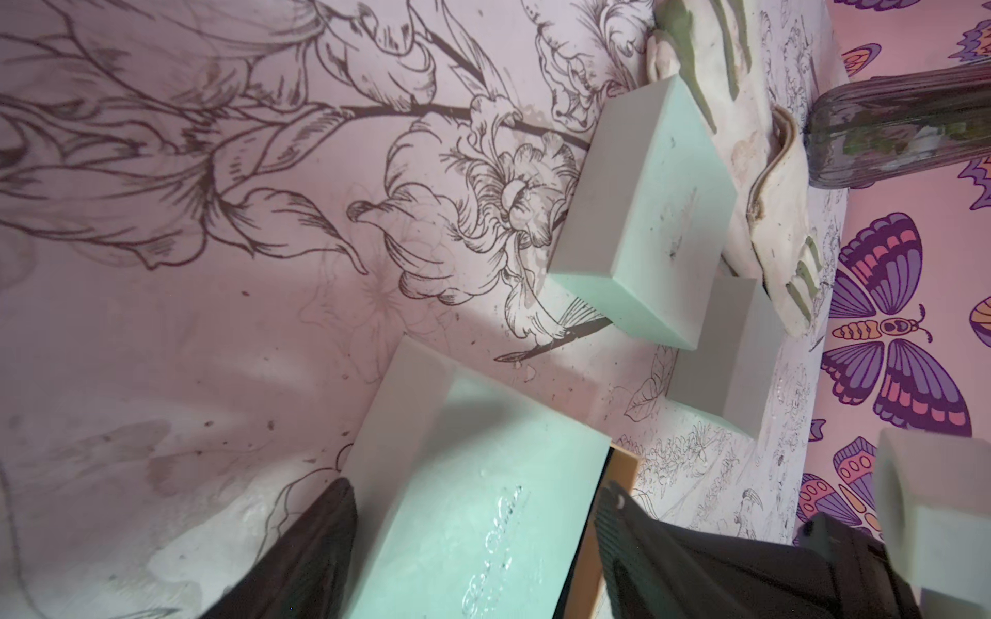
tool tip to the mint drawer-style jewelry box near x=645, y=228 along axis: 8.4 cm
end effector line-up move for the mint drawer-style jewelry box near x=645, y=228: Right: 7.2 cm, up: 4.8 cm
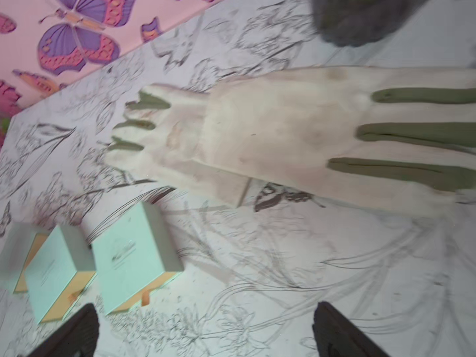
tool tip to the mint jewelry box near x=138, y=262 along axis: 12.6 cm
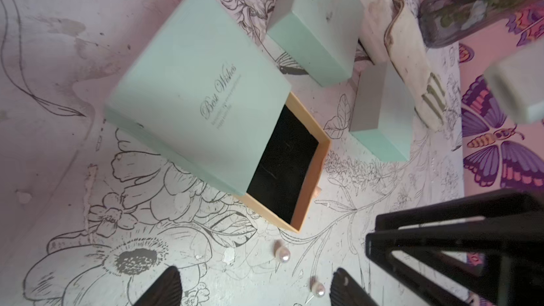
tool tip to the mint jewelry box near x=203, y=99 along axis: 7.1 cm
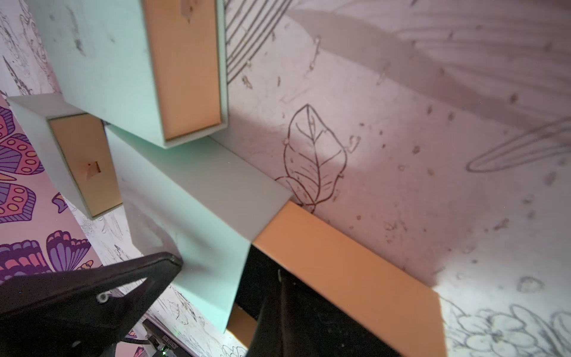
tool tip to the drawer near x=137, y=56 along axis: 1.4 cm
